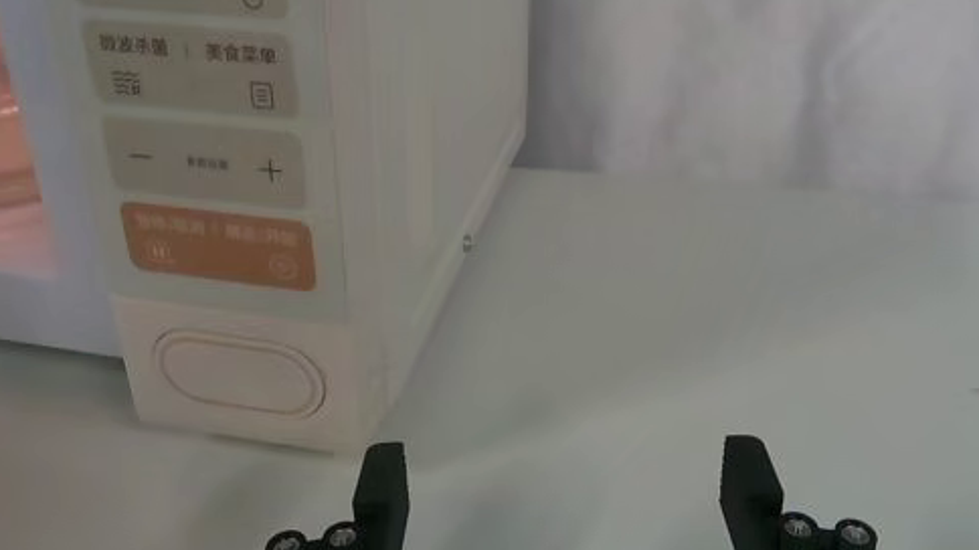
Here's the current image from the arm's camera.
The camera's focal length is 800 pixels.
How far does the button @ column 239, row 379 extend at its longest? Answer in millimeters. A rough figure will do. Answer in a sentence.
A ruler laid along the button @ column 239, row 379 would read about 56 millimeters.

